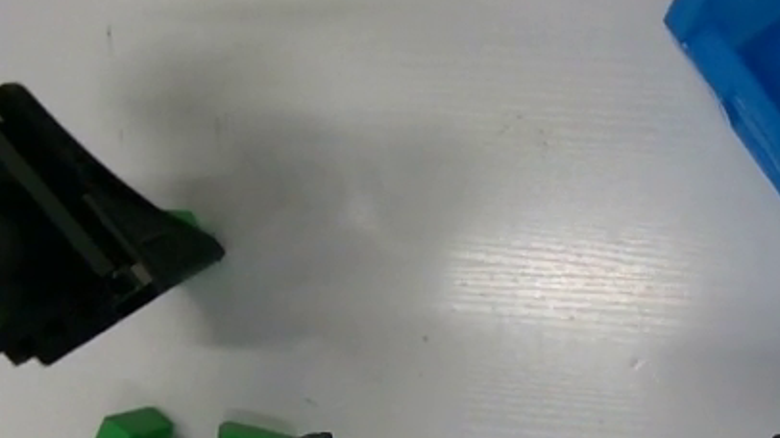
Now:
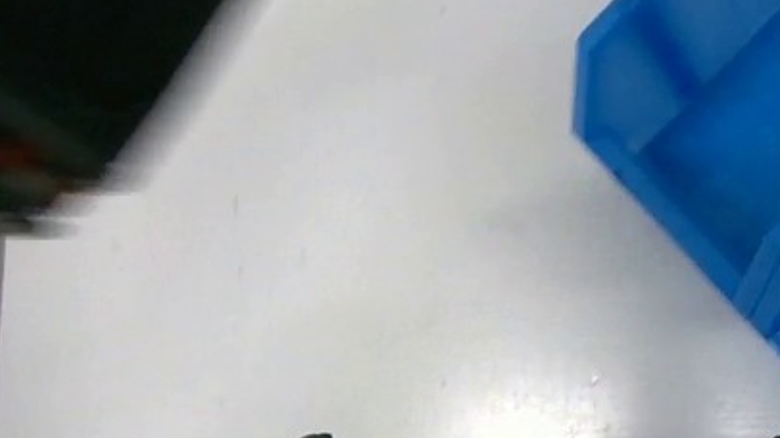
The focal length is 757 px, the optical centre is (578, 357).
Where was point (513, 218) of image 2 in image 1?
[538, 121]
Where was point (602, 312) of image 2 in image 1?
[657, 273]
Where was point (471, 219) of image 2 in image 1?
[475, 115]
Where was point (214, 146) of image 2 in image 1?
out of view
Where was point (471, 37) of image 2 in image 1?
out of view
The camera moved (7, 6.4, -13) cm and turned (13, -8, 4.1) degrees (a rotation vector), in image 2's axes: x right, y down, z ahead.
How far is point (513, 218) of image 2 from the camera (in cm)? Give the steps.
In image 1: (538, 121)
Lens distortion: small
Corrected for the turn = (538, 121) rotated by (-13, 8, -4.1) degrees = (634, 299)
Parallax in x = 634 - 513 = 121 px
Pixels from centre = 634 - 578 = 56 px
Depth = (focal length * move right - pixels from centre * move ahead) / parallax = (757 * 7 - 56 * (-13)) / 121 = (5299 - (-728)) / 121 = 6027 / 121 = 49.8 cm
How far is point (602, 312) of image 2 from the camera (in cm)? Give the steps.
In image 1: (657, 273)
Lens distortion: small
Corrected for the turn = (657, 273) rotated by (-13, 8, -4.1) degrees = (766, 436)
Parallax in x = 766 - 602 = 164 px
Pixels from centre = 766 - 578 = 188 px
Depth = (focal length * move right - pixels from centre * move ahead) / parallax = (757 * 7 - 188 * (-13)) / 164 = (5299 - (-2444)) / 164 = 7743 / 164 = 47.2 cm
